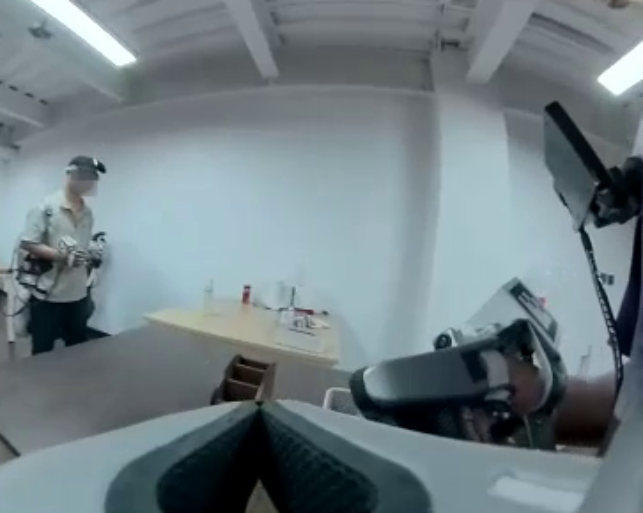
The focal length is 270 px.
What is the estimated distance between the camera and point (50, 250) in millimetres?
974

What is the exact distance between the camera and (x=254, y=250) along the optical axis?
2086mm

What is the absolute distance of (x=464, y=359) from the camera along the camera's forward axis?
15.4 cm

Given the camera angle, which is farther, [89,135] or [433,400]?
[89,135]

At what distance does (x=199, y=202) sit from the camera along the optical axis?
6.984ft

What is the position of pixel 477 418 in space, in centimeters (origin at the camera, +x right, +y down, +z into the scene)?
(11.1, 10.6, 16.0)

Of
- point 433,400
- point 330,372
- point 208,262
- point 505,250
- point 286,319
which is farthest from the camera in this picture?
point 208,262

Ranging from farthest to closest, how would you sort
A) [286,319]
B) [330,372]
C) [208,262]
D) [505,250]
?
[208,262] > [505,250] > [286,319] > [330,372]

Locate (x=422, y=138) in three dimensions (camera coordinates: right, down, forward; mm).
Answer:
(813, -920, 2056)

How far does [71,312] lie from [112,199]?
1542 mm

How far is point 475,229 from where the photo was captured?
1.780m

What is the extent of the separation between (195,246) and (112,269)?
1.019 metres

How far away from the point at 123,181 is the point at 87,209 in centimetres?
124.4

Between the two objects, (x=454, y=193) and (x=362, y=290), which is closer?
(x=454, y=193)

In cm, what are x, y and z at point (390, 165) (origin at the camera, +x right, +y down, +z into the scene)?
(54.4, -70.0, 206.6)

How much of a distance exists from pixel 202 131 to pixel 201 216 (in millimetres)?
799

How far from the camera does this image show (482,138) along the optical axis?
179.8 cm

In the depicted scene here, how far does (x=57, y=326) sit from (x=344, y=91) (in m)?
2.688

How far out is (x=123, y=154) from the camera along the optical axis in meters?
2.202

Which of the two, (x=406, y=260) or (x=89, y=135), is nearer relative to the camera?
(x=406, y=260)

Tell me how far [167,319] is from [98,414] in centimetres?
87.7

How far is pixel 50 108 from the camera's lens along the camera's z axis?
224.2 cm

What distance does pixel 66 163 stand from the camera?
2246mm
